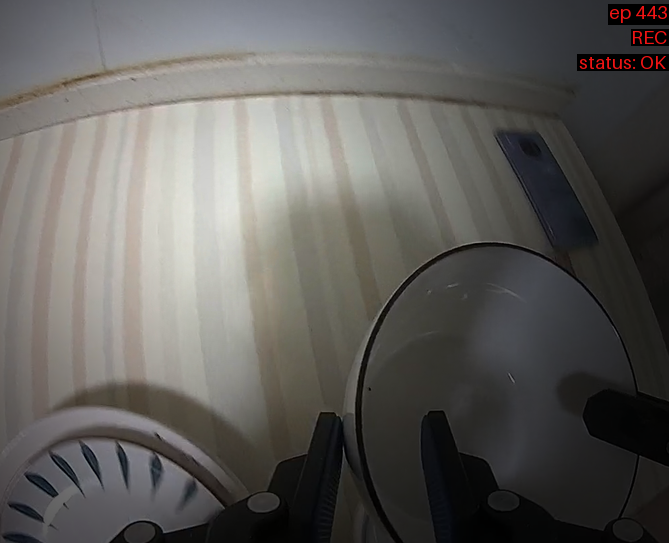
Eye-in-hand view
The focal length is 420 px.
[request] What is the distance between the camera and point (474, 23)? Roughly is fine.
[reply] Roughly 365 millimeters
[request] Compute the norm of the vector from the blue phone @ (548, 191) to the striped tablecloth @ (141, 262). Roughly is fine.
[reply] Roughly 413 millimeters
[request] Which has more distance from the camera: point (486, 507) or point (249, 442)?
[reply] Point (249, 442)
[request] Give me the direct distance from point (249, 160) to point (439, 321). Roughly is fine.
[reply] Roughly 257 millimeters
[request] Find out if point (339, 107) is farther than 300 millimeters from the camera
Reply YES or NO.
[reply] YES
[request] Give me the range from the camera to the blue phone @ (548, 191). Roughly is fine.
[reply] Roughly 414 millimeters
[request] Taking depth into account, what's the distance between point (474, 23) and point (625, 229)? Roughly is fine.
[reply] Roughly 366 millimeters
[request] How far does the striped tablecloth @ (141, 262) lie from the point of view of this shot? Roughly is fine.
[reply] Roughly 300 millimeters
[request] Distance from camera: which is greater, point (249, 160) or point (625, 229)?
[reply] Point (625, 229)
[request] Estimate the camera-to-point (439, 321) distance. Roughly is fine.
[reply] Roughly 165 millimeters
